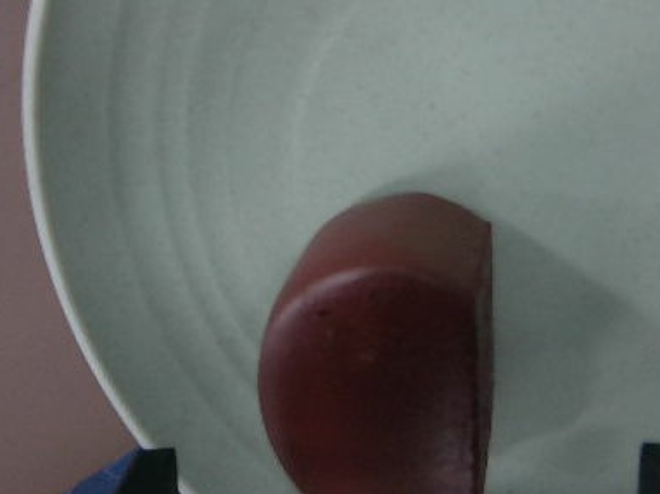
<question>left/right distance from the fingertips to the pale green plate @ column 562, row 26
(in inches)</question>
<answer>Roughly 1.0 in to the right.</answer>
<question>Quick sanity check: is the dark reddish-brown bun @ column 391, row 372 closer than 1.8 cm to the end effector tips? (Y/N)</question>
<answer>N</answer>
